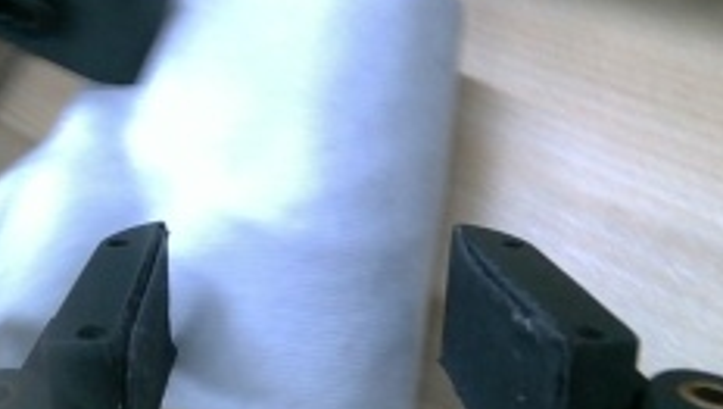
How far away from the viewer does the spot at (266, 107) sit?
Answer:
That's 13 centimeters.
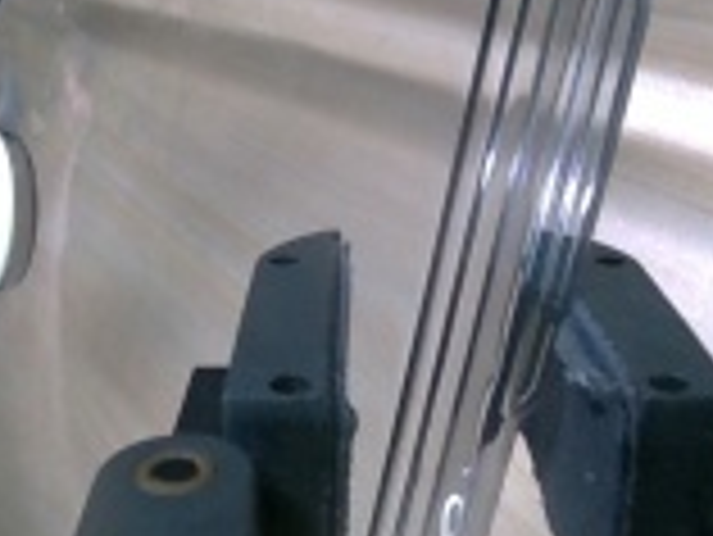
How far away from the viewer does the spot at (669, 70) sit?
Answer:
That's 17 centimeters.
